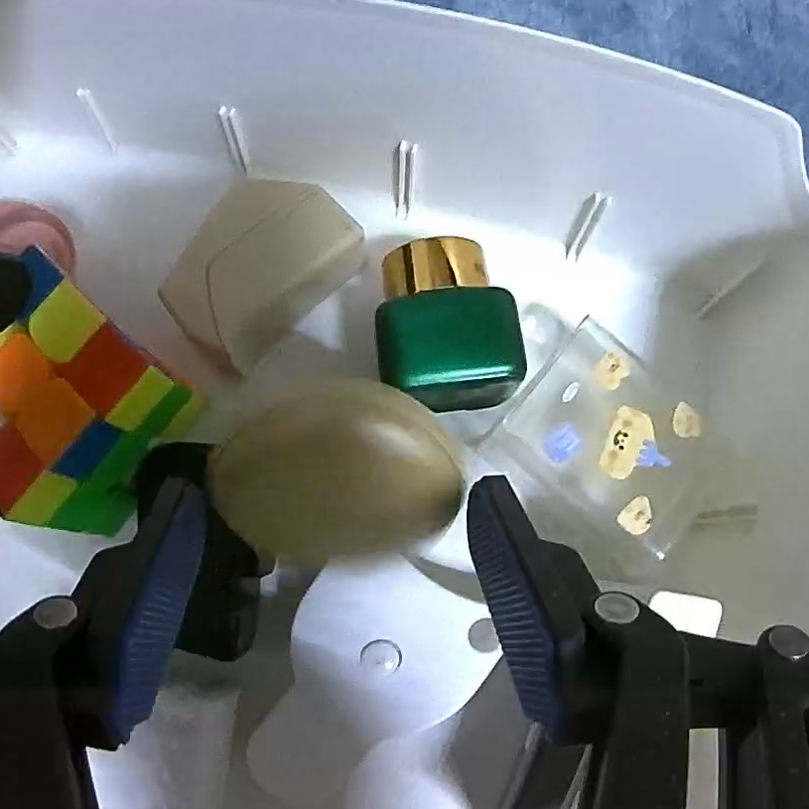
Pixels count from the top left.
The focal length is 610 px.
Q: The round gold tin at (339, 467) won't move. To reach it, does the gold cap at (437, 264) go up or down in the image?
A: down
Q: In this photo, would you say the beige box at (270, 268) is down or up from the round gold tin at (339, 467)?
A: up
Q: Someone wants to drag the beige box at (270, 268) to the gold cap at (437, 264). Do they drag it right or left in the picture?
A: right
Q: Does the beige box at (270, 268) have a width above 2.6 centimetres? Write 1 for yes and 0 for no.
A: 1
